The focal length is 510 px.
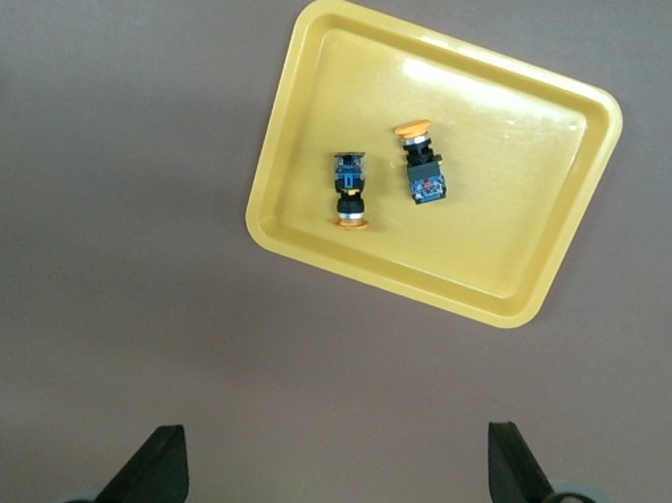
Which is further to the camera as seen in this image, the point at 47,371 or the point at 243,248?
the point at 47,371

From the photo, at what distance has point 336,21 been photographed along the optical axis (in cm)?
49.7

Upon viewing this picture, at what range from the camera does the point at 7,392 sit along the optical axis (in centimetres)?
71.1

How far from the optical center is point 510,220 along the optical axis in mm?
538

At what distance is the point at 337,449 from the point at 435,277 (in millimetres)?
263

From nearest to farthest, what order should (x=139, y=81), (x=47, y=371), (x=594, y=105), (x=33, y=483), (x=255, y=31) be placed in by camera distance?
(x=594, y=105) < (x=255, y=31) < (x=139, y=81) < (x=47, y=371) < (x=33, y=483)

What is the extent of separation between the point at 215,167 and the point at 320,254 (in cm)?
15.2

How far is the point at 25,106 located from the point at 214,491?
532 millimetres

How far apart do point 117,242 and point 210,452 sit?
0.971ft

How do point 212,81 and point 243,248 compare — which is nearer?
point 212,81

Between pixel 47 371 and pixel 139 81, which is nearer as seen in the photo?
pixel 139 81

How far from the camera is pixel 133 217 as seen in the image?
60.8 cm

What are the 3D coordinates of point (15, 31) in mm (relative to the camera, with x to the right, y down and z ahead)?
(-342, -236, 565)

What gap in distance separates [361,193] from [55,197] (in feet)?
1.179

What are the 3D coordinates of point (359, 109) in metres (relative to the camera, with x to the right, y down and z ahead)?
(0.025, -0.148, 0.531)

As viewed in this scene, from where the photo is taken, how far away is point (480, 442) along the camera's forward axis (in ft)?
2.036

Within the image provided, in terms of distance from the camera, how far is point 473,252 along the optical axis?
55.5cm

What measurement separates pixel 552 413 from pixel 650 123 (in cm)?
34.3

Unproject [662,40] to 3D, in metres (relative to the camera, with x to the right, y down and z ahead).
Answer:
(0.311, -0.202, 0.462)

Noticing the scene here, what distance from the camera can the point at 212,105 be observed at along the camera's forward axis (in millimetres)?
555

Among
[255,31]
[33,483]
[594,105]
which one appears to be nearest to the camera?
[594,105]

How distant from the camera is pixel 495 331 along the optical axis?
575 millimetres

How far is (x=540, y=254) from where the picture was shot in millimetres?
535
